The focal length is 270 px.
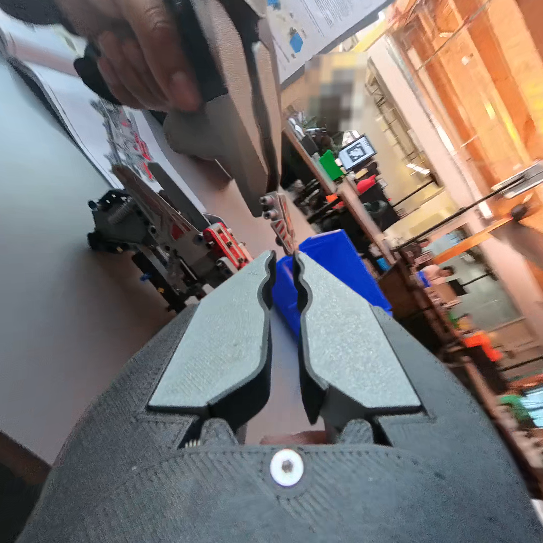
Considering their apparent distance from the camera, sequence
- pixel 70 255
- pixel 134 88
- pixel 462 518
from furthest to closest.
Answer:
1. pixel 70 255
2. pixel 134 88
3. pixel 462 518

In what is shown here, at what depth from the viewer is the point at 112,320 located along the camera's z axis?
0.709ft

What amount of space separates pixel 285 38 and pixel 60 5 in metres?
0.474

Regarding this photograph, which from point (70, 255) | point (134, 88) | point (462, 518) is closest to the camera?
point (462, 518)

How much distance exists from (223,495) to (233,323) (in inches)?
1.86

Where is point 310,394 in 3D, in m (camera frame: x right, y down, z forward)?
(0.011, 0.033, 0.072)

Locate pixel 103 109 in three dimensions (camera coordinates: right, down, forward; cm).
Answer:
(-18.9, -18.1, 32.7)

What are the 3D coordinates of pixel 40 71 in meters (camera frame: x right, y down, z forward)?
(-0.219, -0.190, 0.281)

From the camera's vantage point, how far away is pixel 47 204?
22.9cm

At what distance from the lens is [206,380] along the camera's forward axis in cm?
7.0

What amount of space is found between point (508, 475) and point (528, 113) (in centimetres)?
643.2

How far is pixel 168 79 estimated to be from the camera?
0.145m

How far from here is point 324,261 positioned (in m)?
0.644

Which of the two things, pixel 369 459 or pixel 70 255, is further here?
pixel 70 255

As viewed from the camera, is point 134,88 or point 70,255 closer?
point 134,88

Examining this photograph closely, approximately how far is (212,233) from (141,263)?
0.069 metres

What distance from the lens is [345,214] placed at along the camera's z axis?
2.111 meters

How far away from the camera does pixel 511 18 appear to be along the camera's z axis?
11.755ft

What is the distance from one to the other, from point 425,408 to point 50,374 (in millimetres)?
202

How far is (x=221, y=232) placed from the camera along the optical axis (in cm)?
22.7

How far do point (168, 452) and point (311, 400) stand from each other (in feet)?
0.124

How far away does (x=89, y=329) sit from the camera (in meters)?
0.200

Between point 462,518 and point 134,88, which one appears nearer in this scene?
point 462,518
